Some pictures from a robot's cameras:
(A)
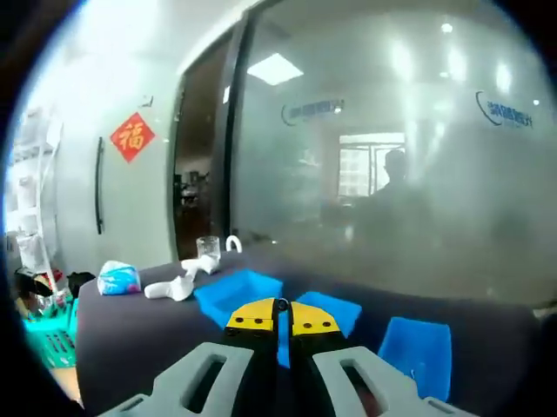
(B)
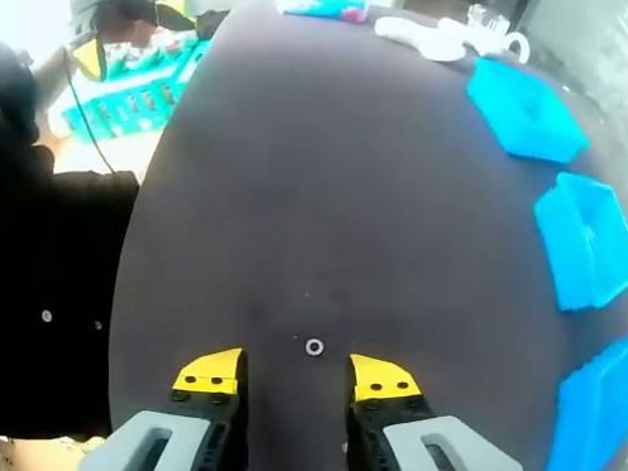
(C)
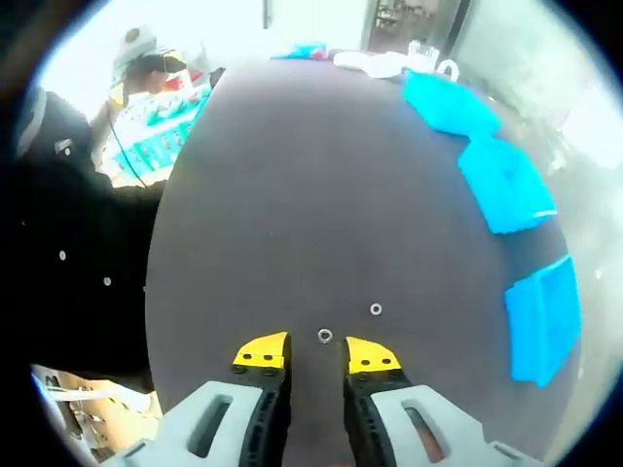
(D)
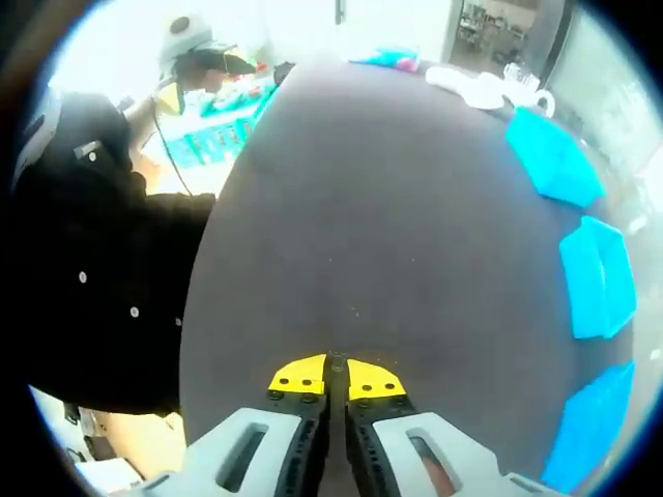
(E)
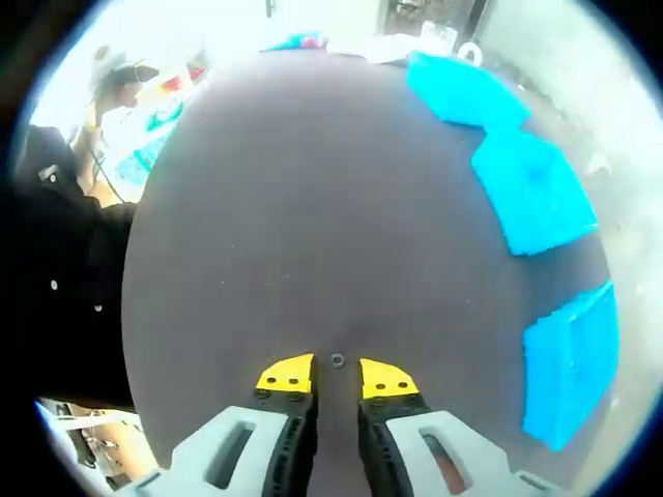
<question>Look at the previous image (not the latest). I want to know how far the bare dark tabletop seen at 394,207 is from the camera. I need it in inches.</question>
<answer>6.6 inches</answer>
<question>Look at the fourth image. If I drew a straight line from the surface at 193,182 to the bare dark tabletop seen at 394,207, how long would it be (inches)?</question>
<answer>60.9 inches</answer>
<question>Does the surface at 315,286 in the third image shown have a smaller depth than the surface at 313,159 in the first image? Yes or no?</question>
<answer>yes</answer>
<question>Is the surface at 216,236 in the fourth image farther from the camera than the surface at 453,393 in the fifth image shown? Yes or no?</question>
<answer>yes</answer>
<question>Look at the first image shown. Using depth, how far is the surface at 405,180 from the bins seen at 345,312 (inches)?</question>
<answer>13.5 inches</answer>
